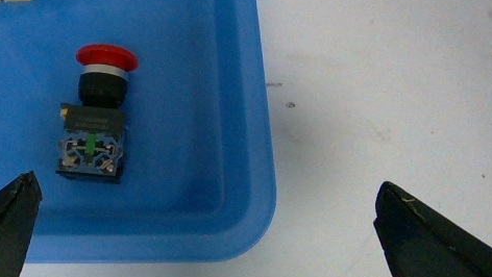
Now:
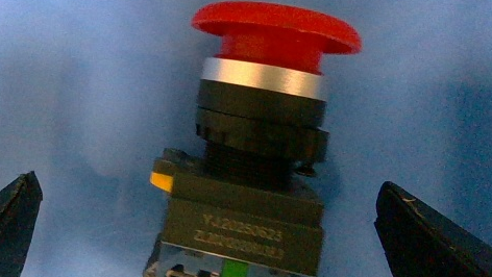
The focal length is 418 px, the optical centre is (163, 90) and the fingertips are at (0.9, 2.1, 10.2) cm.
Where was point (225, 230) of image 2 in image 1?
[87, 121]
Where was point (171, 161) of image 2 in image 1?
[66, 104]
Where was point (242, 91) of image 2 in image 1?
[93, 73]
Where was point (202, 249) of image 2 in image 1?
[78, 129]
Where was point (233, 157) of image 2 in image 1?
[91, 100]
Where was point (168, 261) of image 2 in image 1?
[66, 137]
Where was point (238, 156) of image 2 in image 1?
[93, 99]
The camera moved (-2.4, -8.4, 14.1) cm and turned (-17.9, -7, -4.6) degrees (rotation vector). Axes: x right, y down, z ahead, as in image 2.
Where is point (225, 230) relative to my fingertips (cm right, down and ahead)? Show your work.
Match in image 1: (87, 121)
Lens distortion: small
Without the rotation = (87, 121) rotated by (17.9, 7, 4.6) degrees = (141, -15)
Disparity in y = -15 - 230 = -245 px
Pixels from centre = -15 - 90 = -105 px
Depth = (focal length * move down - pixels from centre * move ahead) / disparity = (418 * (-8.4) - (-105) * 14.1) / (-245) = (-3511.2 - (-1480.5)) / (-245) = -2030.7 / (-245) = 8.3 cm
Right of the camera = (x - centre x) * depth / focal length = (225 - 163) * 8.3 / 418 = 1.2 cm
Down from the camera = (y - centre y) * depth / focal length = (230 - 90) * 8.3 / 418 = 2.8 cm
Offset = (right, down, depth) - fingertips = (1.2, 2.8, 8.3) - (0.9, 2.1, 10.2) = (0.3, 0.7, -1.9) cm
Would the fingertips close on that exact spot? yes
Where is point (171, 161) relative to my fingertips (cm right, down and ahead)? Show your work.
Match in image 1: (66, 104)
Lens distortion: small
Without the rotation = (66, 104) rotated by (17.9, 7, 4.6) degrees = (121, -35)
Disparity in y = -35 - 161 = -196 px
Pixels from centre = -35 - 90 = -125 px
Depth = (focal length * move down - pixels from centre * move ahead) / disparity = (418 * (-8.4) - (-125) * 14.1) / (-196) = (-3511.2 - (-1762.5)) / (-196) = -1748.7 / (-196) = 8.9 cm
Right of the camera = (x - centre x) * depth / focal length = (171 - 163) * 8.9 / 418 = 0.2 cm
Down from the camera = (y - centre y) * depth / focal length = (161 - 90) * 8.9 / 418 = 1.5 cm
Offset = (right, down, depth) - fingertips = (0.2, 1.5, 8.9) - (0.9, 2.1, 10.2) = (-0.7, -0.6, -1.3) cm
Would the fingertips close on that exact spot? maybe
